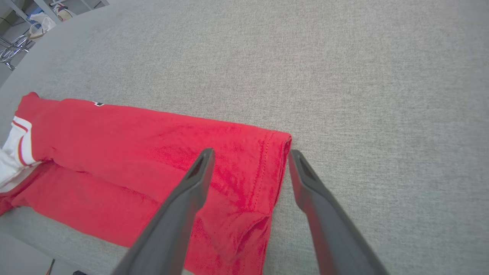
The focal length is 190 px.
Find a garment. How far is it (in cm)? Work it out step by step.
Location: (97, 157)
Edges: (125, 245), (152, 110)
Size in pixels = sqrt((152 - 125)**2 + (245 - 110)**2) = 138 px
True size ~ 13.6 cm
Depth = focal length * true size / size in pixels = 190 * 13.6 / 138 = 18.7 cm
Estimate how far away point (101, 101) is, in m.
0.25
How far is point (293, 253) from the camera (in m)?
0.14
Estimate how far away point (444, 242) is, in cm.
11.6
